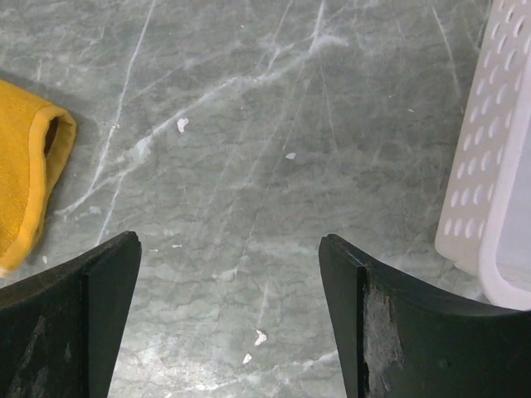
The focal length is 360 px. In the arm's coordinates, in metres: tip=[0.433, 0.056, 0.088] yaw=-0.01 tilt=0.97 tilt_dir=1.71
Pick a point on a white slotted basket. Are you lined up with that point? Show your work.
White slotted basket: pixel (513, 221)
Going straight down, the gripper lands at: (262, 238)
Error right in the image ~ 0.140 m
Error up in the image ~ 0.009 m
Image right, in the arm's axes = (cos(yaw), sin(yaw)) = (cos(-0.01), sin(-0.01)) = (1.000, -0.010)
Image up, in the arm's axes = (-sin(yaw), cos(yaw)) = (0.010, 1.000)
Move = error right * image right + error up * image up = 0.140 * (1.000, -0.010) + 0.009 * (0.010, 1.000) = (0.140, 0.008) m
New position = tip + move = (0.433, 0.056) + (0.140, 0.008) = (0.573, 0.064) m
Length of the move = sqrt(0.140**2 + 0.008**2) = 0.140 m
Lined up (within 0.02 m)? 0.140 >= 0.02, so no
